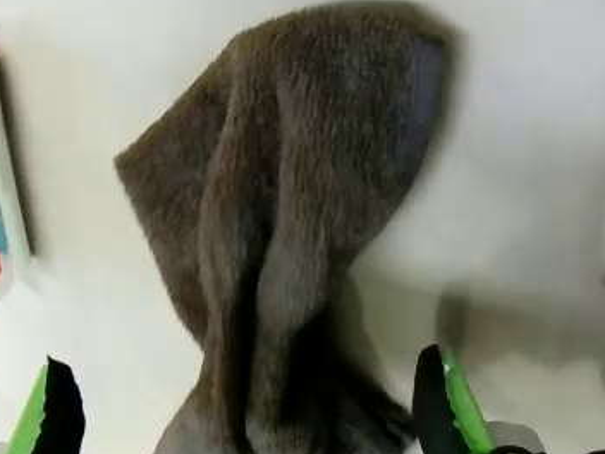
What distance is the spot at 530,148 from the camera at? Roughly is fine.
Approx. 5 inches

Estimate the camera's range to the cloth at 291,258. Roughly is fine.
Approx. 6 inches

Give the depth of the spot at 138,234 relative to the camera. Roughly is fine.
Approx. 9 inches

Could you estimate how far the spot at 198,119 is from the camera? Roughly is fine.
Approx. 6 inches

